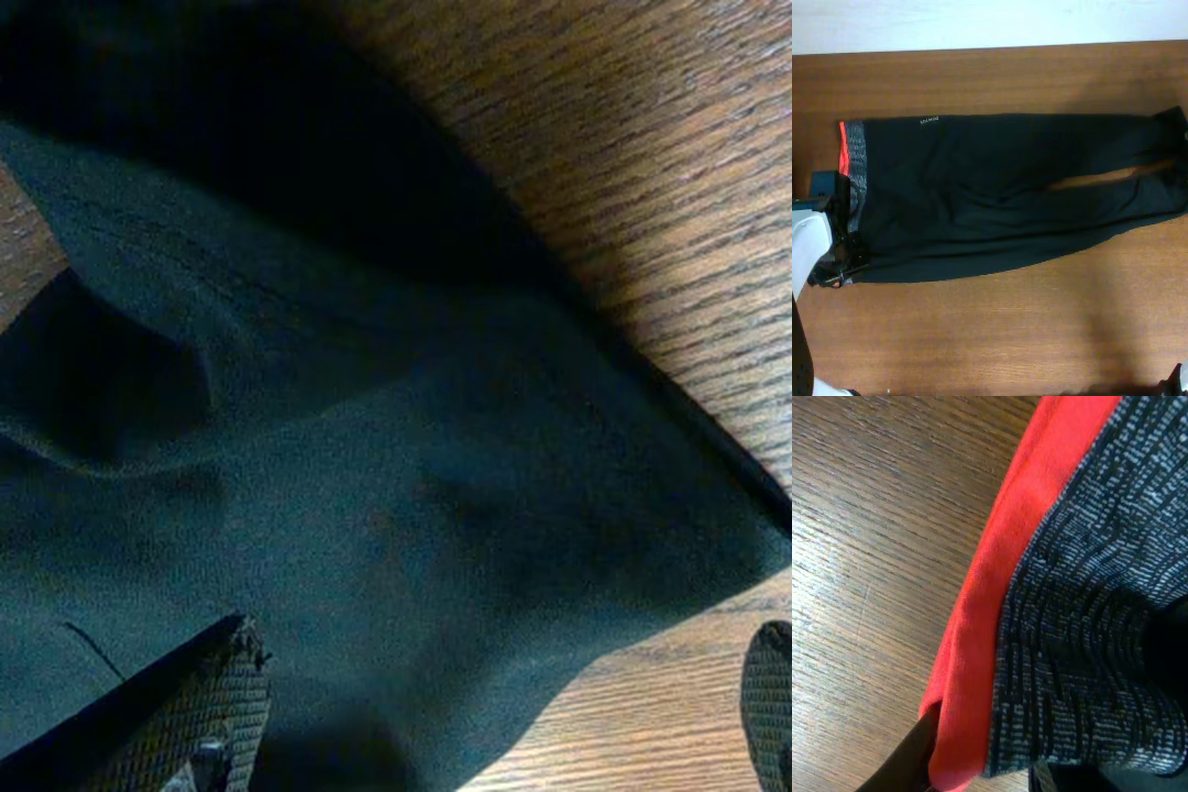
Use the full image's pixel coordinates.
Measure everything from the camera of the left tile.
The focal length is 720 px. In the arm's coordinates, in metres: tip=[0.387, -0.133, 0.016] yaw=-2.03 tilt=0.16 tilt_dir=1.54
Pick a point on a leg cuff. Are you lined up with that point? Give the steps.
Leg cuff: at (689, 495)
Going straight down, the gripper lands at: (522, 555)
Error right in the picture ≈ 0.024 m
Error up in the picture ≈ 0.013 m
Picture right, in the arm's axes = (cos(yaw), sin(yaw)) = (cos(-2.03), sin(-2.03)) = (-0.443, -0.896)
Picture up, in the arm's axes = (-sin(yaw), cos(yaw)) = (0.896, -0.443)
Move = error right · picture right + error up · picture up = 0.024 · (-0.443, -0.896) + 0.013 · (0.896, -0.443) = (0.001, -0.027) m
Goal = tip + move = (0.387, -0.133) + (0.001, -0.027) = (0.388, -0.160) m
Distance to move = √(0.001² + (-0.027)²) = 0.027 m
Lined up (within 0.02 m)? 0.027 ≥ 0.02, so no
